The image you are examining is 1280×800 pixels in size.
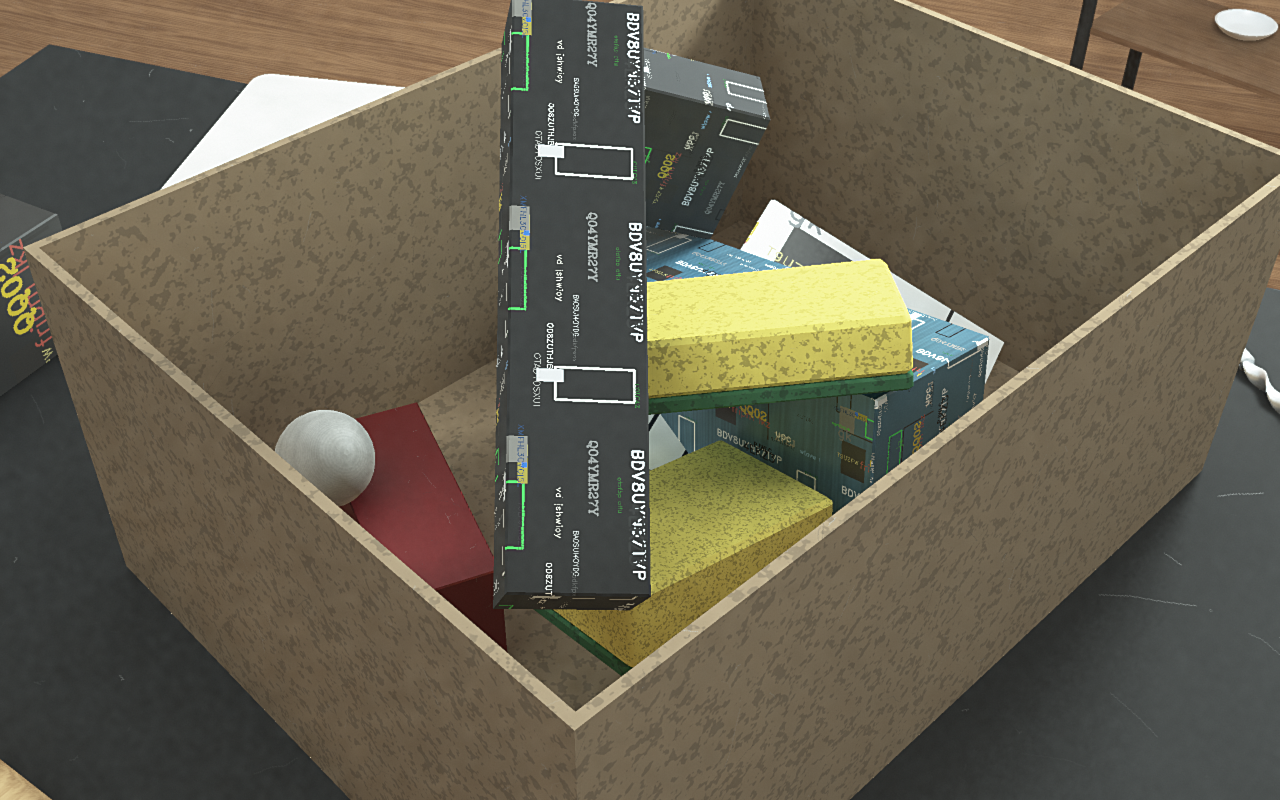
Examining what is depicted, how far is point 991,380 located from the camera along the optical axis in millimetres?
741

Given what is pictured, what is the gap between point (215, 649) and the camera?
597 millimetres

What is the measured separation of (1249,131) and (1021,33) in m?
0.441

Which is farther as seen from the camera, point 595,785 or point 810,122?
point 810,122

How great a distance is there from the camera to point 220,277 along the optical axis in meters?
0.599

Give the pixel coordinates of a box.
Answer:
(572, 311)

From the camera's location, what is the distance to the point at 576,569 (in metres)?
0.448

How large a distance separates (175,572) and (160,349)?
0.299 feet

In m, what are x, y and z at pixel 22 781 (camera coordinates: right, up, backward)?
(-0.226, -0.140, -0.533)

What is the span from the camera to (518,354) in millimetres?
462

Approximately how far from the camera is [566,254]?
47.4cm

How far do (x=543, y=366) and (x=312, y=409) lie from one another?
24.4 centimetres

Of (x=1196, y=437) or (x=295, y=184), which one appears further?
(x=1196, y=437)

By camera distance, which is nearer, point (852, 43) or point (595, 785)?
point (595, 785)

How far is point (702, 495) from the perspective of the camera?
0.541 meters

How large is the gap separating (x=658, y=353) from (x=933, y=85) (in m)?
0.271

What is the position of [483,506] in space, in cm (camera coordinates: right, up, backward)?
(-7.2, -4.9, -66.9)

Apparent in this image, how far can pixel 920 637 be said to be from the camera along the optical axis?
0.524m
